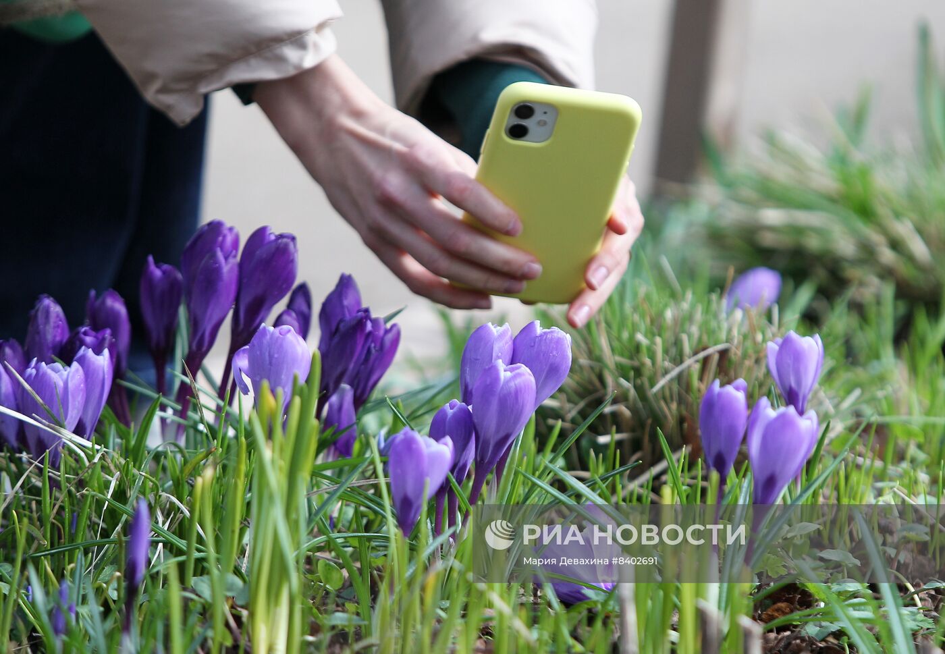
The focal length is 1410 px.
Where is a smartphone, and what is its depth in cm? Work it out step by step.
Position in the image: (557, 175)
Edge pixels: (548, 302), (563, 88)
Apparent size = sqrt((563 - 548)**2 + (302 - 88)**2) = 215 px
True size ~ 14.2 cm
Depth = focal length * true size / apparent size = 1410 * 14.2 / 215 = 93.1 cm
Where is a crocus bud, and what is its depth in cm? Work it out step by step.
Position in the image: (262, 280)
Edge pixels: (234, 349), (280, 233)
Apparent size = sqrt((280 - 234)**2 + (349 - 233)**2) = 125 px
True size ~ 7.4 cm
Depth = focal length * true size / apparent size = 1410 * 7.4 / 125 = 83.5 cm
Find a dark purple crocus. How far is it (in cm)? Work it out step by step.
Position in the image: (498, 416)
Edge pixels: (474, 503), (513, 365)
Apparent size = sqrt((513 - 474)**2 + (503 - 365)**2) = 143 px
True size ~ 7.2 cm
Depth = focal length * true size / apparent size = 1410 * 7.2 / 143 = 71.0 cm
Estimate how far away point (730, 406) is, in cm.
73.5
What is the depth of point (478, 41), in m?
1.036
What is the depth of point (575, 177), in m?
0.942
